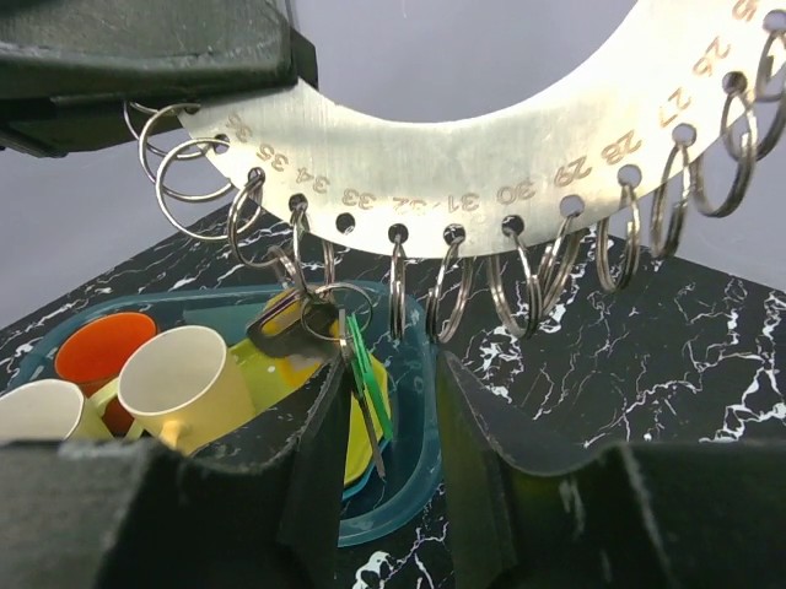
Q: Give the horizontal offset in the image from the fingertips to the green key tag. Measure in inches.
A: left 0.3 inches
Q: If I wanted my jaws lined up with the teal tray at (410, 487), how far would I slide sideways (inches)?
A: right 0.4 inches
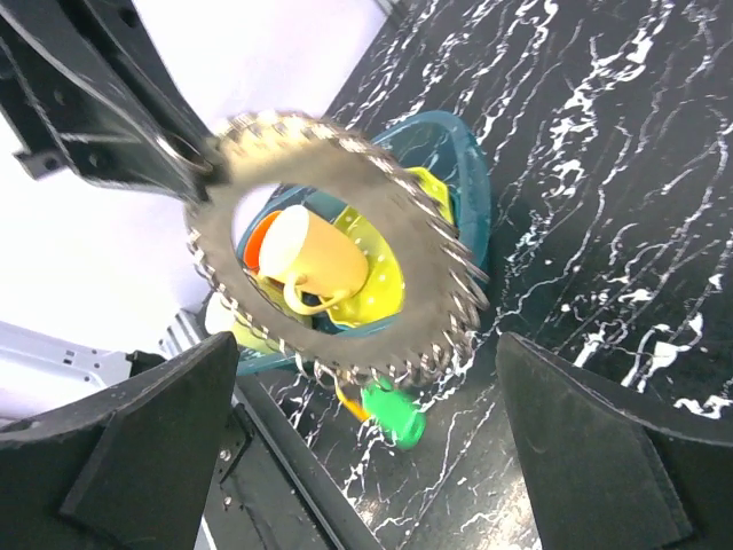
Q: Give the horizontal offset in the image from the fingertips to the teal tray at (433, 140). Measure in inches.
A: right 2.8 inches
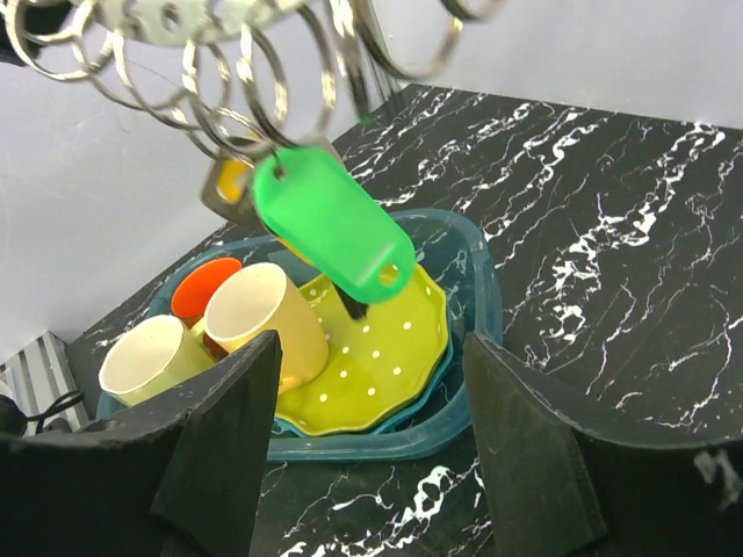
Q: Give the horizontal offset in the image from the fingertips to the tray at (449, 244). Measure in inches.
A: right 3.0 inches
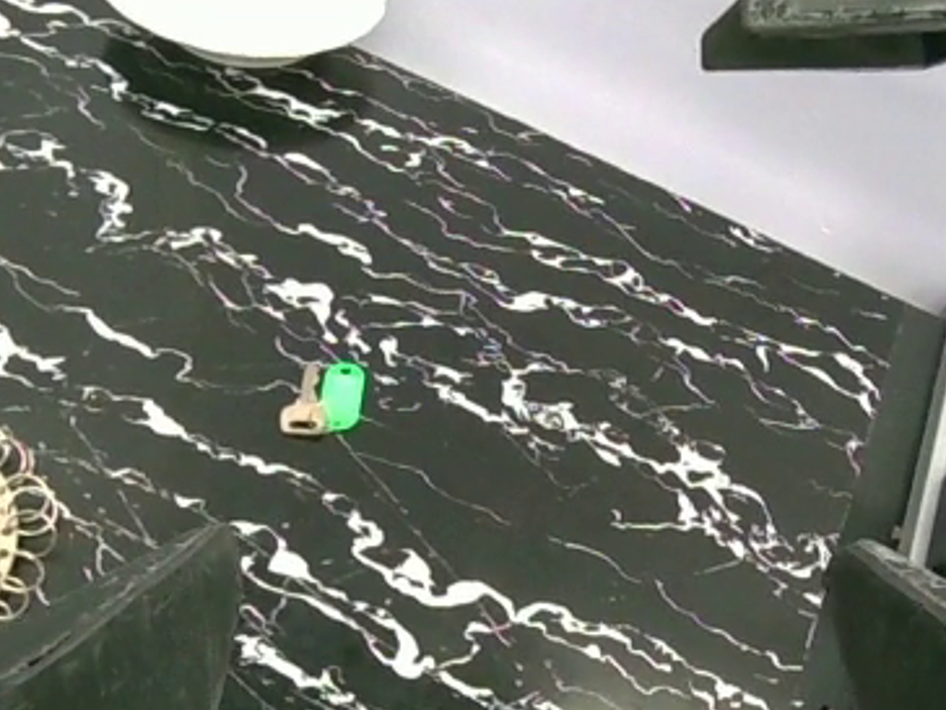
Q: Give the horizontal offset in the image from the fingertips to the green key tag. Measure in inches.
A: left 4.6 inches
